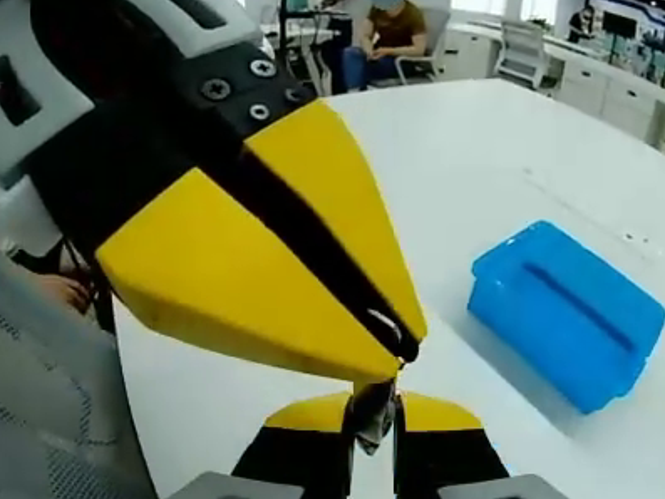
Which is farther from the spot the photo was taken from, the surface at [211, 417] or the tweezers at [371, 422]?
The surface at [211, 417]
how far away is the surface at [481, 282] from the camera in this shot
Use cm. A rough figure will do. Spell it out.
Twenty-seven centimetres
Measure the tweezers at [371, 422] to the surface at [481, 282], straight line. Use cm. A rough figure will do. Spell it out.
Twenty-one centimetres
